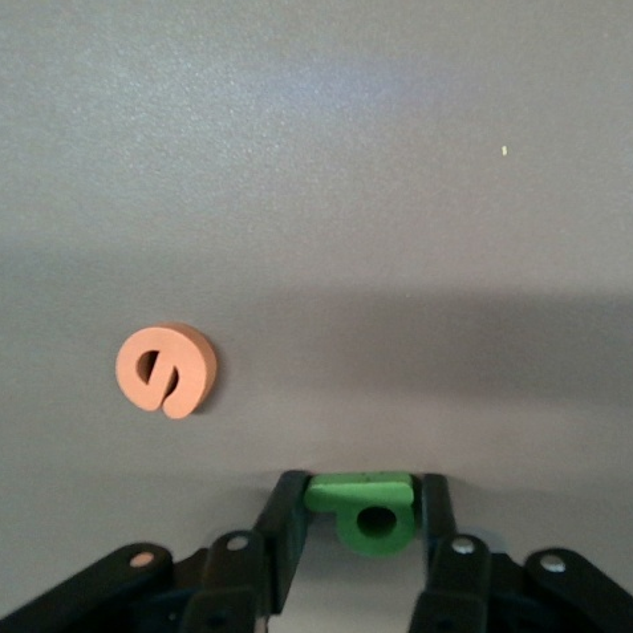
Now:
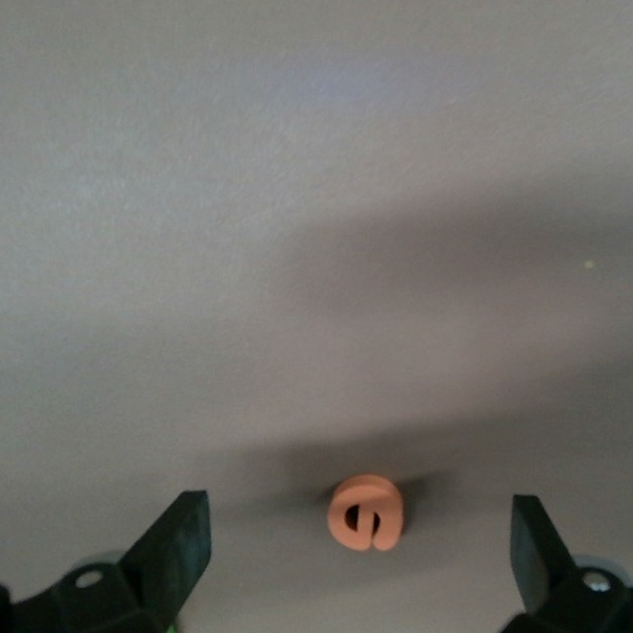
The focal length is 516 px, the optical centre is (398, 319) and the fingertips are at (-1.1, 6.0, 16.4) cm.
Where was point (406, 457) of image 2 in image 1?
[239, 317]
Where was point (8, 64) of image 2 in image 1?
out of view
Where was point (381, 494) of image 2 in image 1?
[189, 347]
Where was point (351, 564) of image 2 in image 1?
[128, 424]
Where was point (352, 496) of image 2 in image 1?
[154, 339]
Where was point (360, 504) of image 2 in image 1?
[161, 351]
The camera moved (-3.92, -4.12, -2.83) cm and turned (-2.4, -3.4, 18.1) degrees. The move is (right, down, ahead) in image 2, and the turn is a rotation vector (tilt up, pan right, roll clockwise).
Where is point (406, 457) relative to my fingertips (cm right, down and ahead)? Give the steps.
In image 1: (239, 317)
Lens distortion: small
Without the rotation = (239, 317) rotated by (2.4, 3.4, -18.1) degrees = (275, 340)
Parallax in x = 275 − 406 = -131 px
Pixels from centre = 275 − 398 = -123 px
Depth = (focal length × move right − pixels from centre × move ahead) ÷ parallax = (516 × (-3.92) − (-123) × (-2.83)) ÷ (-131) = (-2022.72 − 348.09) ÷ (-131) = -2370.81 ÷ (-131) = 18.1 cm
Right of the camera = (x − centre x) × depth ÷ focal length = (406 − 398) × 18.1 ÷ 516 = 0.3 cm
Down from the camera = (y − centre y) × depth ÷ focal length = (457 − 319) × 18.1 ÷ 516 = 4.8 cm
From the fingertips = (right, down, depth) − fingertips = (0.3, 4.8, 18.1) − (-1.1, 6.0, 16.4) = (1.4, -1.2, 1.7) cm
Would the fingertips close on that exact spot? no
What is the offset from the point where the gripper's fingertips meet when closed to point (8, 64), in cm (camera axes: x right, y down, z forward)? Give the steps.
In image 1: out of view, so can't triangulate
Depth ≈ 15.0 cm
Right of the camera ≈ -11.5 cm
Down from the camera ≈ -7.5 cm
From the fingertips = (right, down, depth) − fingertips = (-11.5, -7.5, 15.0) − (-1.1, 6.0, 16.4) = (-10.4, -13.5, -1.4) cm
Would the fingertips close on that exact spot? no
